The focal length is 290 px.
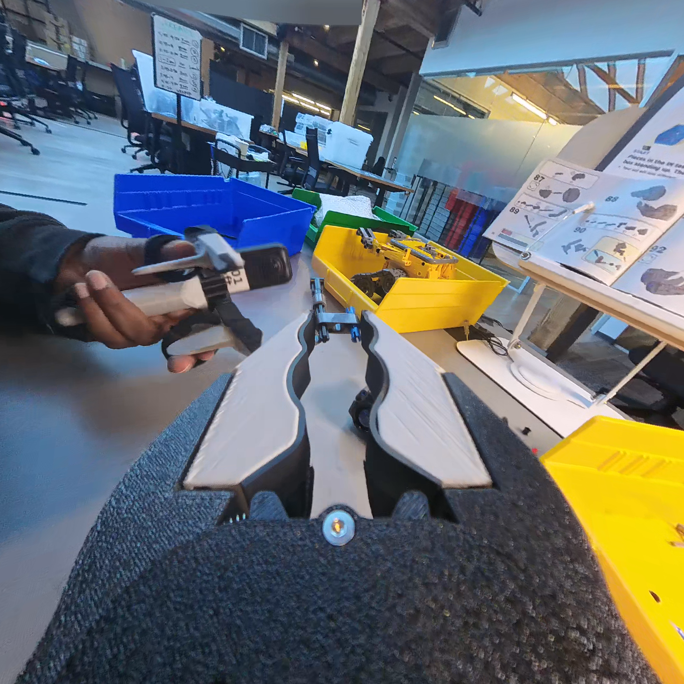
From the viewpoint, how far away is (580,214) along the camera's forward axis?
0.372 metres

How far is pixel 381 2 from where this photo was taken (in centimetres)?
415.0

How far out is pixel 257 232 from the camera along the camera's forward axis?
43.7cm

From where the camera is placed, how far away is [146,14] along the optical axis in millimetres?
4806

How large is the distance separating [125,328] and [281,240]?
37.5cm

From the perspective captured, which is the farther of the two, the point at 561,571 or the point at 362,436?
the point at 362,436

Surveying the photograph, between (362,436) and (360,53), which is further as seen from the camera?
(360,53)

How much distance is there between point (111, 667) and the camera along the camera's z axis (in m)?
0.037

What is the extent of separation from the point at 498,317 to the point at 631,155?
9.310 feet

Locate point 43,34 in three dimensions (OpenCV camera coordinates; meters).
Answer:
(-4.572, -4.725, 4.403)

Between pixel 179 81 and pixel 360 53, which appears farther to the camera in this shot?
pixel 360 53

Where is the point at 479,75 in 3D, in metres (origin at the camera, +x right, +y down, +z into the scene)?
(2.060, -3.990, 4.294)

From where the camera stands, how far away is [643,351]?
5.017 feet

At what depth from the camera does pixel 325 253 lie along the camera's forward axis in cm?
53.1

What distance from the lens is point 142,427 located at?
22.3 centimetres

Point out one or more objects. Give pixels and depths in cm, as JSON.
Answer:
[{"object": "green bin", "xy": [355, 218], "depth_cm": 66.7}, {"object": "open instruction booklet", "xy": [592, 229], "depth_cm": 35.3}, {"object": "yellow bin", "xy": [425, 303], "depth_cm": 43.9}, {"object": "black wheel", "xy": [361, 414], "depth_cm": 26.0}, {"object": "yellow tracked model", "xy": [403, 259], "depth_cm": 45.1}, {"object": "blue bin", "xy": [207, 207], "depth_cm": 59.7}]

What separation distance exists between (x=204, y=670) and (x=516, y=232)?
511 mm

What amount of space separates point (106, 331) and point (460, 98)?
6.525 metres
